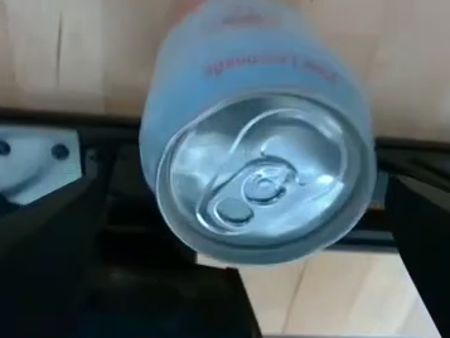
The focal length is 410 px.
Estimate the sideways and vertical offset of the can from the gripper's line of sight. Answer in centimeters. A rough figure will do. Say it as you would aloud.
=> zero centimetres right, then two centimetres up
